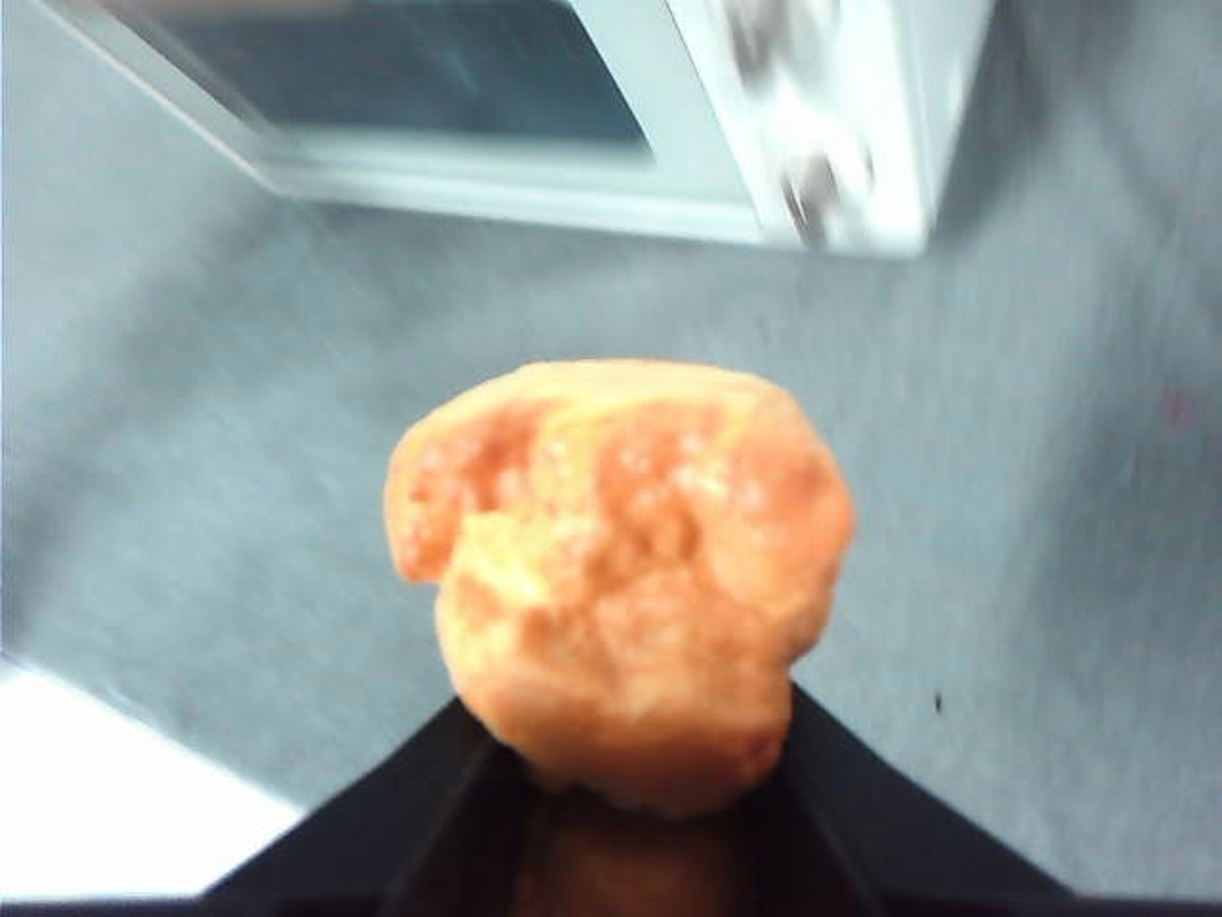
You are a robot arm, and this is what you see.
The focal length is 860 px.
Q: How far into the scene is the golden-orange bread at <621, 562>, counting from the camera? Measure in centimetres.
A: 7.9 centimetres
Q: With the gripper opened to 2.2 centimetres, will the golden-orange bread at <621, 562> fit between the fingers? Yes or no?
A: no
